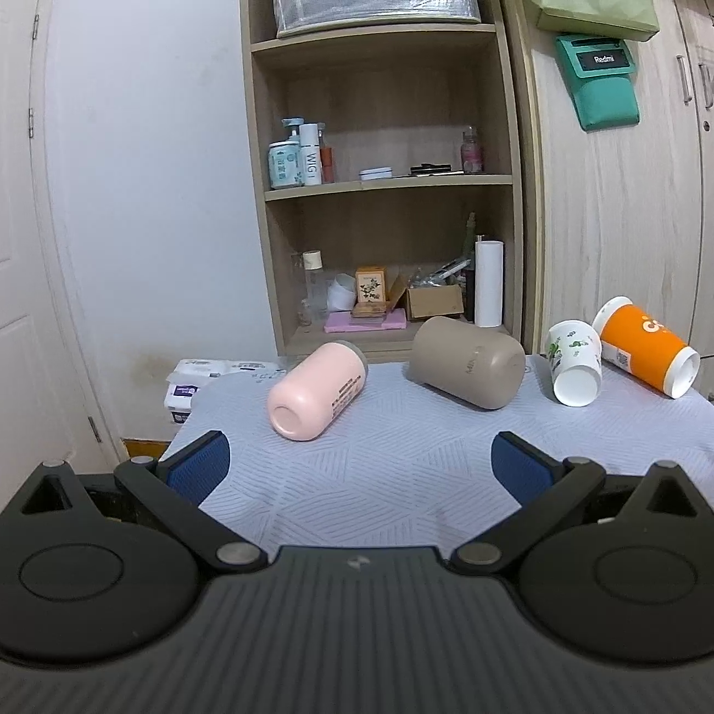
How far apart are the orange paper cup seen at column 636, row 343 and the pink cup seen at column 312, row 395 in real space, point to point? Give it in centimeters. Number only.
36.2

